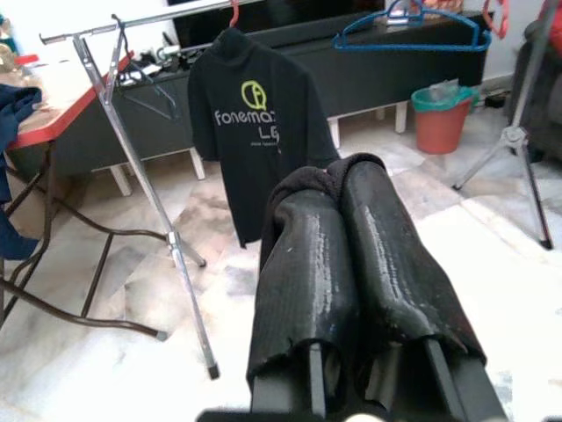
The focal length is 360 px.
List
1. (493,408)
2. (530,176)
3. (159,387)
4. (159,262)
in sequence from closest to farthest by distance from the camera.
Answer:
(493,408) → (159,387) → (530,176) → (159,262)

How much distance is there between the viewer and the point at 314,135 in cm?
70.8

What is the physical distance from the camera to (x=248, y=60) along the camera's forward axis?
2.399ft

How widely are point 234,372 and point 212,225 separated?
2.263 feet

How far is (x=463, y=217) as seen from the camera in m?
1.283

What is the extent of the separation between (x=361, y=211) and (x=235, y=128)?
821 mm

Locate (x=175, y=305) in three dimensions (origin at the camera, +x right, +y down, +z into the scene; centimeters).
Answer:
(-34.3, 33.0, 114.5)

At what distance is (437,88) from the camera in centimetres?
156.2

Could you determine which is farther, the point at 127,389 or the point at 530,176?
the point at 530,176

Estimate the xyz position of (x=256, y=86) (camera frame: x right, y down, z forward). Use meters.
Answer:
(-0.050, -0.253, 0.756)

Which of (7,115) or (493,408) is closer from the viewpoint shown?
(493,408)

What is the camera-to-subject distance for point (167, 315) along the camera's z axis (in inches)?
43.89

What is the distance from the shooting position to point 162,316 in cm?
111.5

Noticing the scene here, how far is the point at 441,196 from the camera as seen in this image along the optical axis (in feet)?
4.623

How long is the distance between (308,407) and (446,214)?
139.8 centimetres

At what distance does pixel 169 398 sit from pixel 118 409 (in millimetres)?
130

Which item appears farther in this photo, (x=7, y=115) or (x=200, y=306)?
(x=200, y=306)

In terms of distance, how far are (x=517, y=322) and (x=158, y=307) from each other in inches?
41.26

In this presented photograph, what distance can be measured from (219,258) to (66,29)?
848mm

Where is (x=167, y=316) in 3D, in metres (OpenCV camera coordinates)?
(-0.358, 0.354, 1.111)

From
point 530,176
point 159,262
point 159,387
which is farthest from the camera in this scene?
point 159,262

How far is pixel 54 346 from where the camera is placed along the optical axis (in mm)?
1075

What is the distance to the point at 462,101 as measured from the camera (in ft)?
5.062
